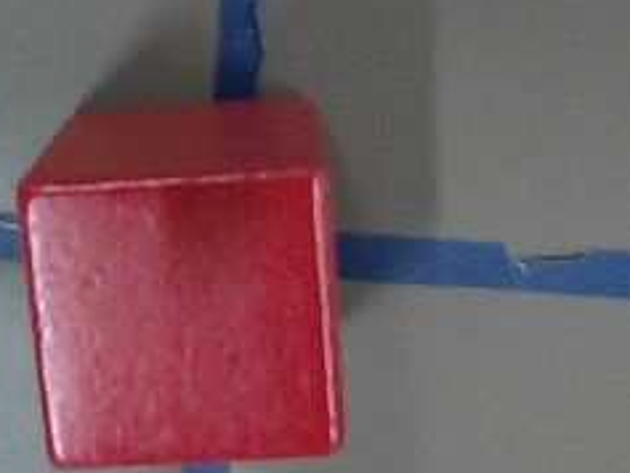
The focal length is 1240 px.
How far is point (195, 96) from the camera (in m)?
0.240
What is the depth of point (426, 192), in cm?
24.2
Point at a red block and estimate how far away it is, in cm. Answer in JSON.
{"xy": [179, 224], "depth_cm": 19.5}
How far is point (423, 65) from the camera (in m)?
0.237
